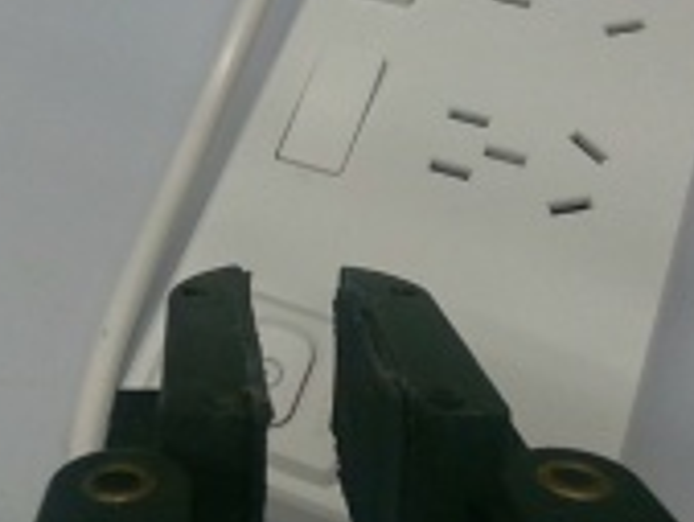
Query: the depth at the sockets @ (519, 145)?
Result: 179 millimeters
Query: Is the surface at (593, 211) nearer to the camera than the surface at (322, 482), or the other way round?
Result: The surface at (322, 482)
Query: Check: the surface at (108, 232) nearer than 130 millimeters to camera? True or false?
Result: False
Query: Tell me how far into the scene the surface at (478, 306) sits, measured from the camera.
Result: 165 millimeters
